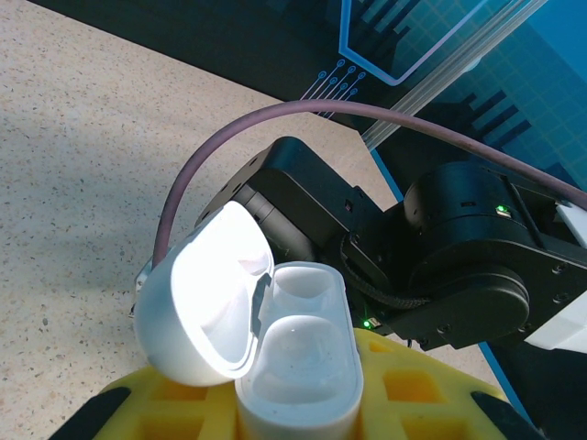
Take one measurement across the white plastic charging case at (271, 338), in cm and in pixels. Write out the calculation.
Actual span ≈ 3.9 cm
Opposite edges: (164, 258), (359, 404)
Span in pixels = √((359 - 164)² + (404 - 258)²) = 244 px
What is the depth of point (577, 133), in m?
0.67
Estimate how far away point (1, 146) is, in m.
0.31
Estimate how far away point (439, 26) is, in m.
0.72
